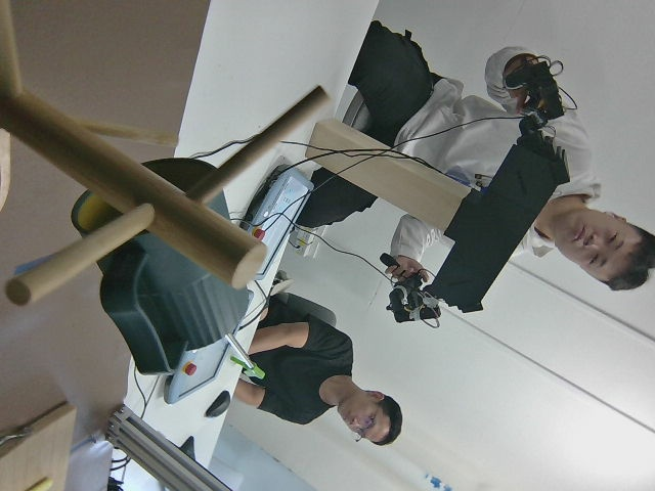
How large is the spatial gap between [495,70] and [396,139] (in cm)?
34.9

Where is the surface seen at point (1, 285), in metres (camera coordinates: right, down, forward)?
(-0.320, 0.037, 0.465)

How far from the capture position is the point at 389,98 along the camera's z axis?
136.7 centimetres

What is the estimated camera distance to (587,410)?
96.54 inches

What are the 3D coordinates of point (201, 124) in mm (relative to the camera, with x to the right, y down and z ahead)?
(-208, -203, 779)

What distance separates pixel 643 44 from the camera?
1.926 meters

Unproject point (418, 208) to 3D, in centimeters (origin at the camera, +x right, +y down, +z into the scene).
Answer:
(21.0, -9.4, 111.2)

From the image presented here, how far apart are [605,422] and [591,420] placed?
0.065 m

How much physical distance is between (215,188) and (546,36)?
2.287 metres

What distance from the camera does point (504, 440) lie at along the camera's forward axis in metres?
2.697

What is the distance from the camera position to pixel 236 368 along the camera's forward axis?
162.2cm

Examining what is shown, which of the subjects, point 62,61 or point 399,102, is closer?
point 62,61

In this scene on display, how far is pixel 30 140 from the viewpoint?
0.244 meters

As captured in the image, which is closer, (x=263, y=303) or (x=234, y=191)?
(x=234, y=191)

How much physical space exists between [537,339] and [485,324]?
264 mm

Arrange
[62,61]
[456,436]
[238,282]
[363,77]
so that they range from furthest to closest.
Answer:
[456,436] > [363,77] > [62,61] > [238,282]

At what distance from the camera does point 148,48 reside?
47.0 cm

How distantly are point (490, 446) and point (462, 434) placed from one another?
0.551ft

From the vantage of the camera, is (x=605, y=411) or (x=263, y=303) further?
(x=605, y=411)

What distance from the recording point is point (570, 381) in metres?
2.453

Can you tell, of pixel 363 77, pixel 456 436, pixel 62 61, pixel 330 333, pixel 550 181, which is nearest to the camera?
pixel 62 61

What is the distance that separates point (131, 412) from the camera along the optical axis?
80.3 centimetres

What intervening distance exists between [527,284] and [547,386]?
0.572 metres
